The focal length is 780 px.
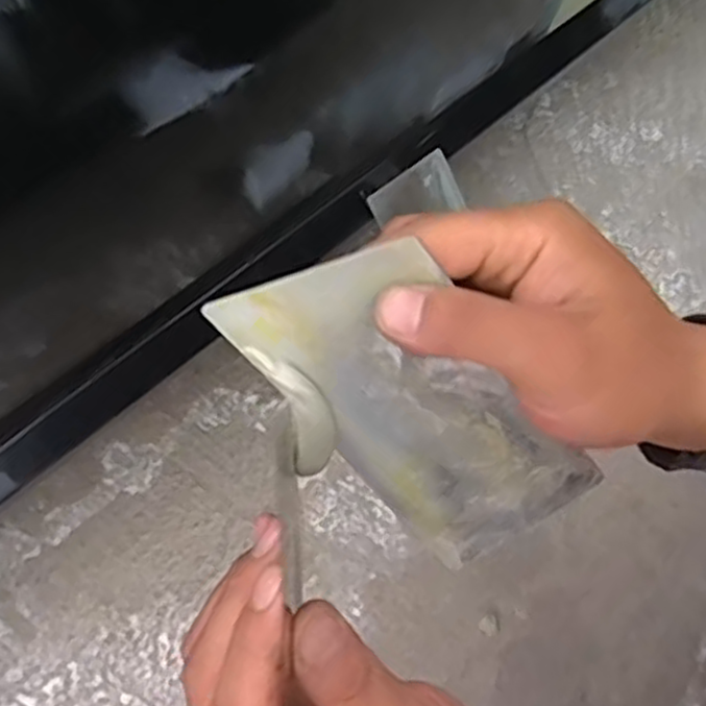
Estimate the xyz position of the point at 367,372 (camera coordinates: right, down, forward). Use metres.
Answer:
(0.005, 0.007, 0.276)

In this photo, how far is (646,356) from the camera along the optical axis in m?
0.24

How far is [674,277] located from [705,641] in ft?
1.40

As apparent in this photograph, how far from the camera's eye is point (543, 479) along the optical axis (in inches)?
11.56

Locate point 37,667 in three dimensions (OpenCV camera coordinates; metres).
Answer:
(-0.283, 0.283, 0.709)

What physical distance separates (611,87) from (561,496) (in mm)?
932

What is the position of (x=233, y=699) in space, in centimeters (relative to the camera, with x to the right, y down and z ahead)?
(-3.4, 9.9, 22.1)

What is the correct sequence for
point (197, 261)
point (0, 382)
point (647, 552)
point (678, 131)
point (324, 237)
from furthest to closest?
point (678, 131) > point (197, 261) > point (0, 382) > point (647, 552) > point (324, 237)

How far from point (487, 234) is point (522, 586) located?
541 millimetres

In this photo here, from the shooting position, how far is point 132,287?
0.83 metres

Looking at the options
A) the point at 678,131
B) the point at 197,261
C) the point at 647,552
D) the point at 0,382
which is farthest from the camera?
the point at 678,131

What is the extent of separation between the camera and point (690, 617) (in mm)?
703

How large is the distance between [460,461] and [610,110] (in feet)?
2.99

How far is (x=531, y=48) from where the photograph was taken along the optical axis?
2.263 ft

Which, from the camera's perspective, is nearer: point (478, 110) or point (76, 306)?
point (478, 110)

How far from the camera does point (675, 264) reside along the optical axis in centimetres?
93.4

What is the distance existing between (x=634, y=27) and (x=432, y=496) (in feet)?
3.43

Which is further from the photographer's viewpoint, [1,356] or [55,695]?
[1,356]

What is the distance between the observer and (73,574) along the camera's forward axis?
2.473 ft

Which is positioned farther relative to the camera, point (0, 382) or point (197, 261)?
point (197, 261)

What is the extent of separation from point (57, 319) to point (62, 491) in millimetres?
174

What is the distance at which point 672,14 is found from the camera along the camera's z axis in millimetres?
1155

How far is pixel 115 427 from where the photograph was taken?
2.720 ft
